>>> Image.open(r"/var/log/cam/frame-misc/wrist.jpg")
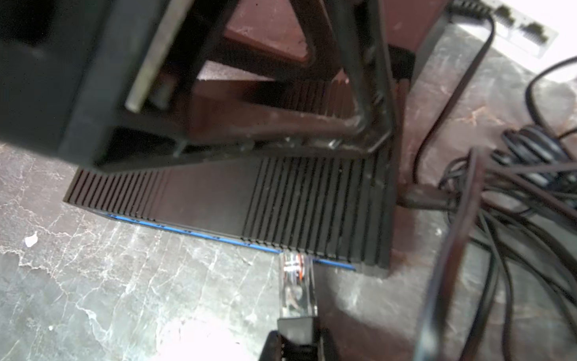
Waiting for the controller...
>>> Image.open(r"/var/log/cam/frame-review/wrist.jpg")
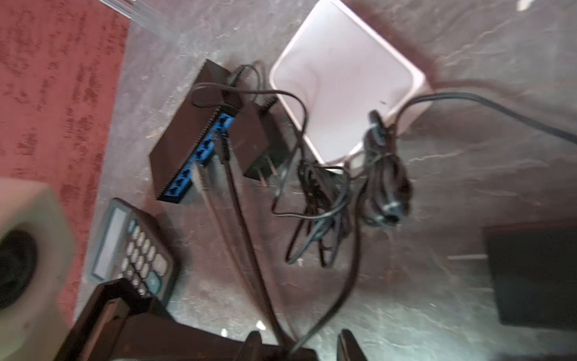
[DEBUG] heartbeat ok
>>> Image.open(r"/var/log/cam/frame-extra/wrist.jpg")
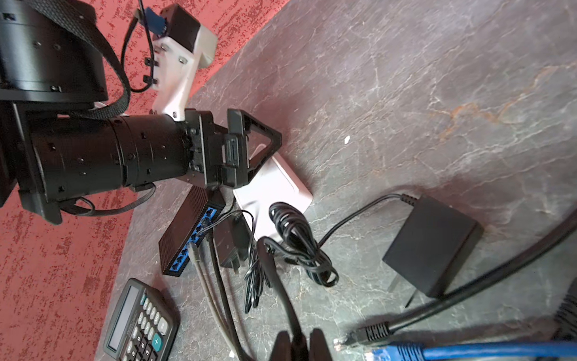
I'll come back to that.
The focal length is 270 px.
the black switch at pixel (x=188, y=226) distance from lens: 38.8 centimetres
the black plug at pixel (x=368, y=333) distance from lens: 17.8 centimetres
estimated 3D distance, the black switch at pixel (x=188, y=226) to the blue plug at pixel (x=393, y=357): 31.3 centimetres
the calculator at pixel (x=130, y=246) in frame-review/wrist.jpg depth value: 33.1 centimetres
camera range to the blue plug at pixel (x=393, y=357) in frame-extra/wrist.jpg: 16.0 centimetres
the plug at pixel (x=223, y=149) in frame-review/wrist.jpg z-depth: 25.4 centimetres
